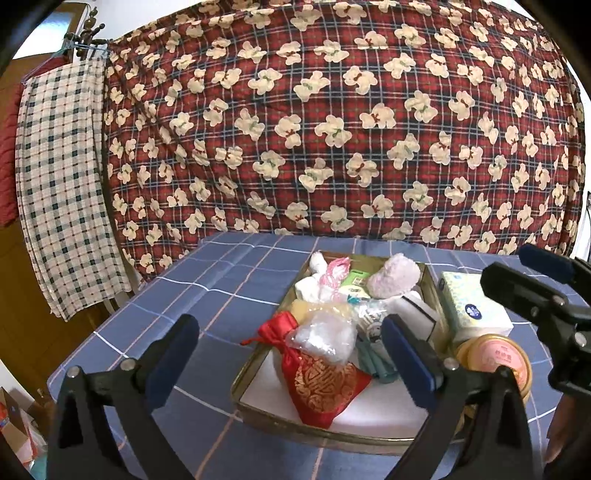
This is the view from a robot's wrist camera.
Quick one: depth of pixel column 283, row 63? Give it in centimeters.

38

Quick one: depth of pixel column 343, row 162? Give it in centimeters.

45

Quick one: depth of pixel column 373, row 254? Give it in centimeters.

46

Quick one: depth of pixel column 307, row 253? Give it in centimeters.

49

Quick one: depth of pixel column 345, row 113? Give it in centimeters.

40

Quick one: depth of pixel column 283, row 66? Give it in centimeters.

38

